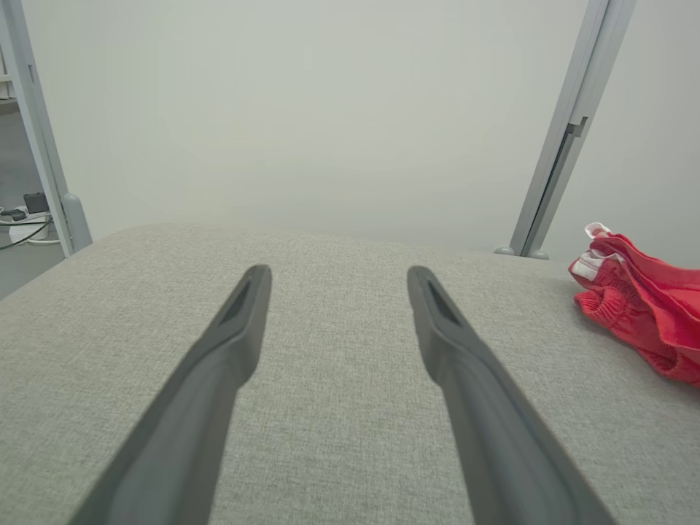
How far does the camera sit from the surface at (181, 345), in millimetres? 266
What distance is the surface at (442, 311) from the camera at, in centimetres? 8.7
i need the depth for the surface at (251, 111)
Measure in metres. 0.671
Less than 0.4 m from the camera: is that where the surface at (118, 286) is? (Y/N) Y
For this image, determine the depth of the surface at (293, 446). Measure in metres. 0.205
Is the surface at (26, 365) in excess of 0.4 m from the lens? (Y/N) N
